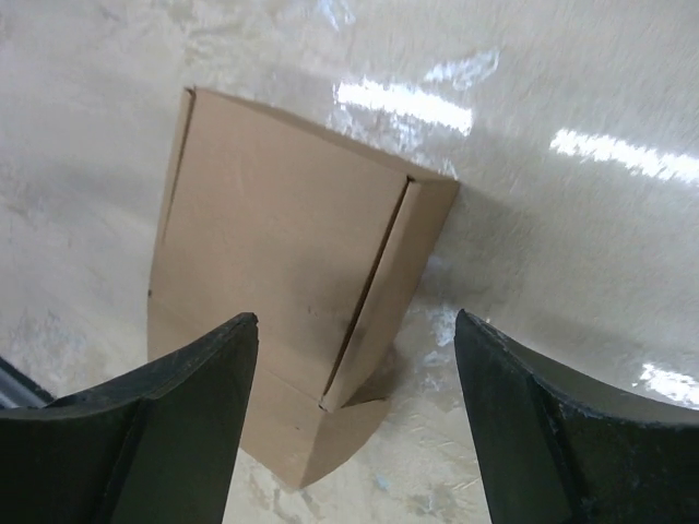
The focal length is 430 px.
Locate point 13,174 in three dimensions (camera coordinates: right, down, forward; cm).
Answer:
(-29.4, -8.1, 36.3)

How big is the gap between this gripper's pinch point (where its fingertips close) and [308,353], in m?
0.037

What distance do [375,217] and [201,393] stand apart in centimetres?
8.3

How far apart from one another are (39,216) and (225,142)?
279mm

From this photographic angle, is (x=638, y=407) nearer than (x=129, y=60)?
Yes

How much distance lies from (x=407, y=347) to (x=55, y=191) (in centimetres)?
31.0

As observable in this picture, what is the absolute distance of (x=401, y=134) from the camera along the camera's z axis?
0.672ft

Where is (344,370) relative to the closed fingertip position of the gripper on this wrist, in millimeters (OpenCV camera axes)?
(-4, 23, 22)

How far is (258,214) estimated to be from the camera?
0.175m

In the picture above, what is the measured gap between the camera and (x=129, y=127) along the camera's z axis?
28.9 cm

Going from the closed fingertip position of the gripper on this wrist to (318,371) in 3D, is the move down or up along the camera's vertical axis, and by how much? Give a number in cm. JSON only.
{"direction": "down", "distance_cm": 2.4}

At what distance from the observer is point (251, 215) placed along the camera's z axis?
17.6 centimetres

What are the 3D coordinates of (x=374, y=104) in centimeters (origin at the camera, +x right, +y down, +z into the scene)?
(0.8, -8.0, 20.8)

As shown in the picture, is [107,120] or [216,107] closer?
[216,107]

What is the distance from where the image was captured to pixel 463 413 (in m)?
0.214

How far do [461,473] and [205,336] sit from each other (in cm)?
16.5

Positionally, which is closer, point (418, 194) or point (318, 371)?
point (418, 194)

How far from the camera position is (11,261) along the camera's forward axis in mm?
388

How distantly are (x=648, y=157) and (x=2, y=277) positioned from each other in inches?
20.02

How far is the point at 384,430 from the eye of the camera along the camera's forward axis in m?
0.237

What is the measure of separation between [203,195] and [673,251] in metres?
0.191

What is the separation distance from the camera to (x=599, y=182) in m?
0.172

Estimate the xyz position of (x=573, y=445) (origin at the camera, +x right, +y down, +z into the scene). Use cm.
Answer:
(3.4, 2.8, 6.8)

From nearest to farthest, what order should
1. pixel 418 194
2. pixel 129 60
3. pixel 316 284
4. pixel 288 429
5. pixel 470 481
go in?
pixel 418 194
pixel 316 284
pixel 288 429
pixel 470 481
pixel 129 60

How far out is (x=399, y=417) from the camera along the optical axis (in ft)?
0.758

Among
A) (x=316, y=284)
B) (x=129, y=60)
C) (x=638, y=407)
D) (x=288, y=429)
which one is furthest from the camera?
(x=129, y=60)

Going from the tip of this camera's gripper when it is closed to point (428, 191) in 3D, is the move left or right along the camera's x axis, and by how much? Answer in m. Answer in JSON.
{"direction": "right", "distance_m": 0.027}
